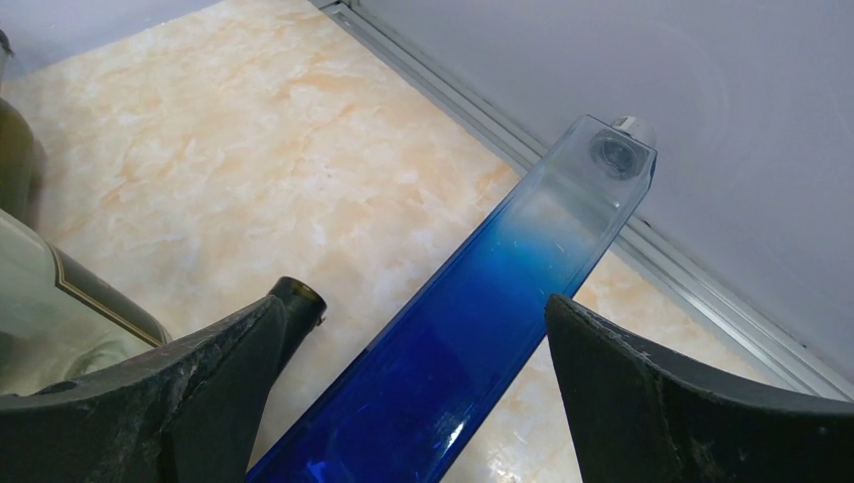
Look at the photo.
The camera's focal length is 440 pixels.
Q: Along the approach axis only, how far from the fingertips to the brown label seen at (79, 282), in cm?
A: roughly 1.7 centimetres
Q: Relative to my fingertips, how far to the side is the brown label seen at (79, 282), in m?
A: 0.133 metres to the left
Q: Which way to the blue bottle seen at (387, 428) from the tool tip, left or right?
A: left
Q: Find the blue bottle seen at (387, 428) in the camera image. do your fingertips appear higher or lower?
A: higher
